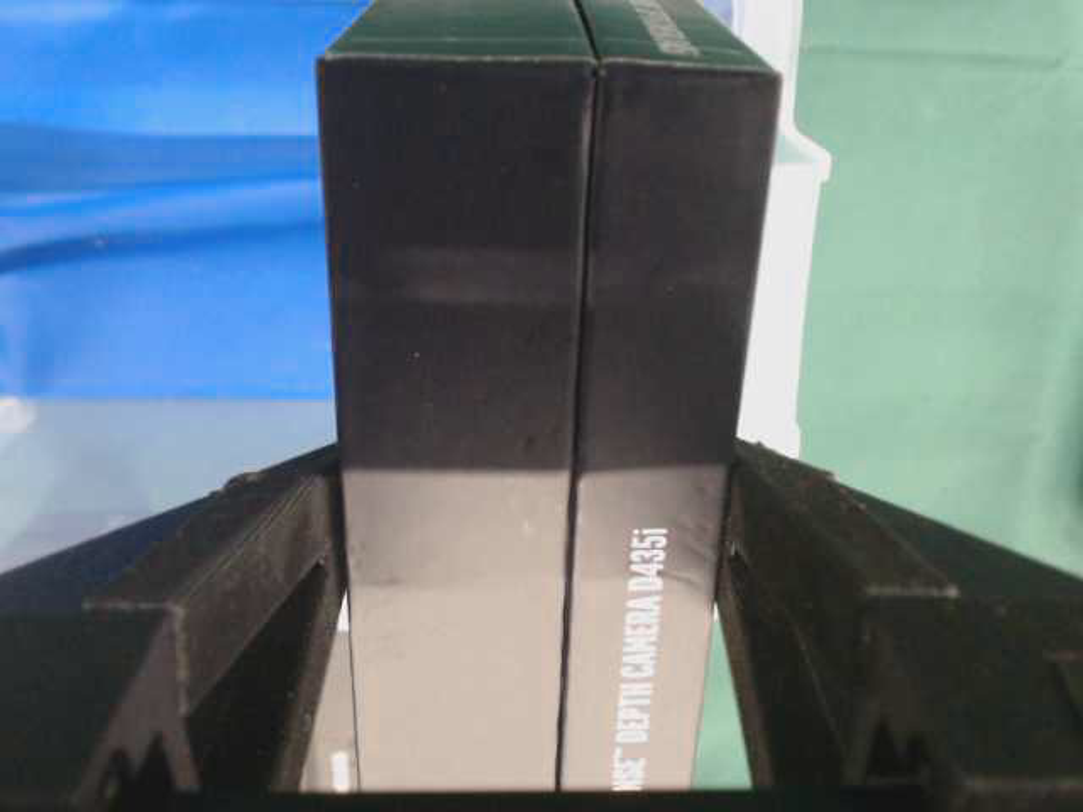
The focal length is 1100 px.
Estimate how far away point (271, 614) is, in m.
0.121
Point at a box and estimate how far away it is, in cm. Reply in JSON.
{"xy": [457, 102], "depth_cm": 10.9}
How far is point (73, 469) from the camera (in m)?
0.466
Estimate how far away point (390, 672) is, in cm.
15.1
